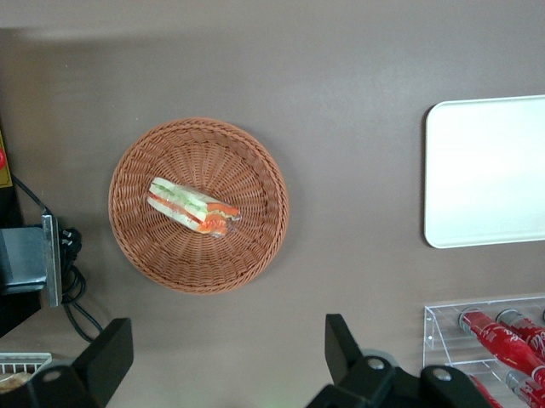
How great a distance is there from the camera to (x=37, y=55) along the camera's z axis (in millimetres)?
537

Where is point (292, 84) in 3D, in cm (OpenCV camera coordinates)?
(3.0, -21.1, 56.0)

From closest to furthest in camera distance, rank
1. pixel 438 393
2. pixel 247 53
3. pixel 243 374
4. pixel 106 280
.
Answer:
pixel 438 393, pixel 247 53, pixel 106 280, pixel 243 374

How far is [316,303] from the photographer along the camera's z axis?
0.639 m

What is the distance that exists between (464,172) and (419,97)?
0.160 metres

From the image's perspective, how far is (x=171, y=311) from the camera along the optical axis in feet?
2.066

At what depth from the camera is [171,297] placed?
24.59 inches

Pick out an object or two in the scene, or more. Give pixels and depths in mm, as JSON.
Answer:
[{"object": "cream tray", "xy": [485, 170], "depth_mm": 598}, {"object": "sandwich", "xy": [193, 206], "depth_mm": 477}, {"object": "round reddish-brown basket", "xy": [248, 162], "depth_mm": 565}]

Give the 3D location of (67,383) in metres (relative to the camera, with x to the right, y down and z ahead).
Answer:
(-0.060, 0.051, 0.095)

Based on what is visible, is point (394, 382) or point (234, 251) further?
point (234, 251)

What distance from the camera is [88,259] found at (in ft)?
1.981

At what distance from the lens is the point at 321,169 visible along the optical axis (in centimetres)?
59.0

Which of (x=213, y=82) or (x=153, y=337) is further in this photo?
(x=153, y=337)

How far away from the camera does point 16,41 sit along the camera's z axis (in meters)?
0.532

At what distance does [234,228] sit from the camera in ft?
1.927

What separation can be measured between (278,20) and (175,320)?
56.7 centimetres

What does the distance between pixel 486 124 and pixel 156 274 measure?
0.635m

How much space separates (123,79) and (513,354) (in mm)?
784
